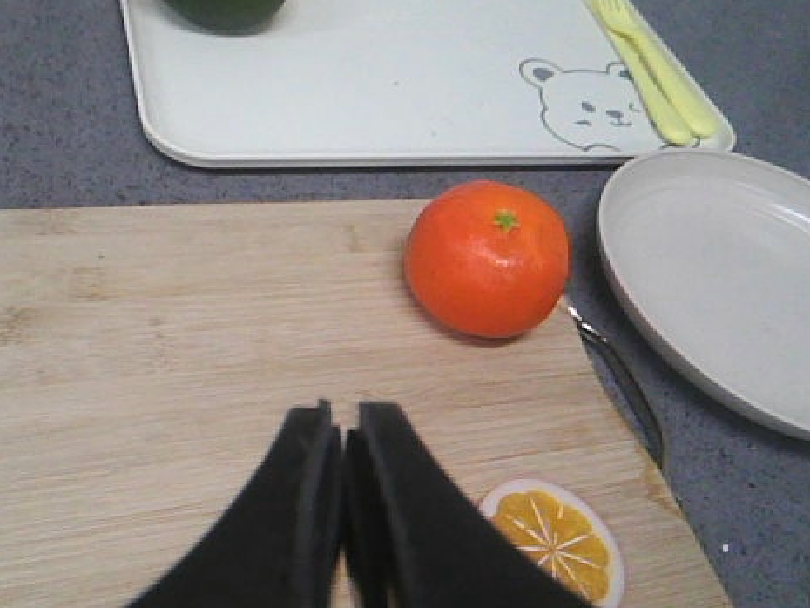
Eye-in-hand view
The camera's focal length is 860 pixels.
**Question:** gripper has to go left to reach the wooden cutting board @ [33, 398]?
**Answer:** yep

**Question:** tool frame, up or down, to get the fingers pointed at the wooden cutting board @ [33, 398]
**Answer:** down

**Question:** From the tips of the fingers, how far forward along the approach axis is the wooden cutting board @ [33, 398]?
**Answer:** 181 millimeters

